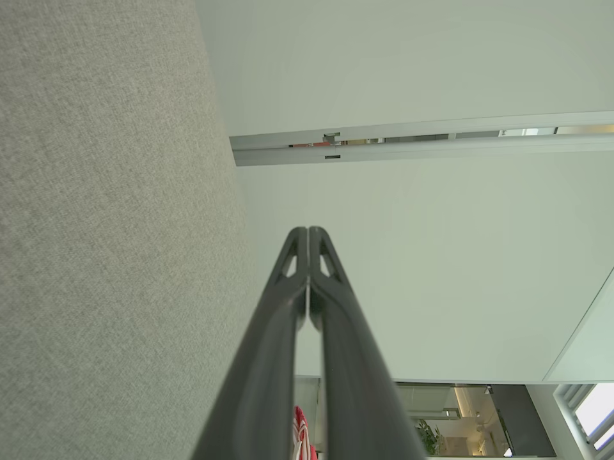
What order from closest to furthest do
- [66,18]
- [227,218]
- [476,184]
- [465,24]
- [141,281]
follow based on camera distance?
1. [66,18]
2. [141,281]
3. [227,218]
4. [465,24]
5. [476,184]

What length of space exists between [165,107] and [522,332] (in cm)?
118.4

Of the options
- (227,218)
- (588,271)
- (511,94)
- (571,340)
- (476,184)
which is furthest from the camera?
(571,340)

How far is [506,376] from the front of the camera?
114.2cm

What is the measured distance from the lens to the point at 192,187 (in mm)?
280

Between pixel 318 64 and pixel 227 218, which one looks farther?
pixel 318 64

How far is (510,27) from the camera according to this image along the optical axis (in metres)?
0.534

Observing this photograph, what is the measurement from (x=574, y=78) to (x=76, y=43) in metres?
0.794

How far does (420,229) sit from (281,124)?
43.9 cm

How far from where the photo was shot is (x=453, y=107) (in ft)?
2.052

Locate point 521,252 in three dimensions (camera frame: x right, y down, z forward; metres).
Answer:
(0.566, 0.059, 0.823)

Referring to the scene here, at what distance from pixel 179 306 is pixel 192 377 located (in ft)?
0.227

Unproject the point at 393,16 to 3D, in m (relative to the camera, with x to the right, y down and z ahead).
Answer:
(0.154, -0.381, 0.536)

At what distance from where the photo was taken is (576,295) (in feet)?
2.913

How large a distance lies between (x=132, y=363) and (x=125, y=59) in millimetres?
201

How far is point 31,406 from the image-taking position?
13.6cm

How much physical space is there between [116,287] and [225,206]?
0.183 meters

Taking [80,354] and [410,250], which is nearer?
[80,354]

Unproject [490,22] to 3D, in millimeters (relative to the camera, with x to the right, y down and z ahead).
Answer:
(326, -369, 532)

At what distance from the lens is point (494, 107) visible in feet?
2.042

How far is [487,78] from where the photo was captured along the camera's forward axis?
59.1 cm

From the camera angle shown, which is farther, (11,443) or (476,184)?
(476,184)

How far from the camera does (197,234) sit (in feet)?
0.942
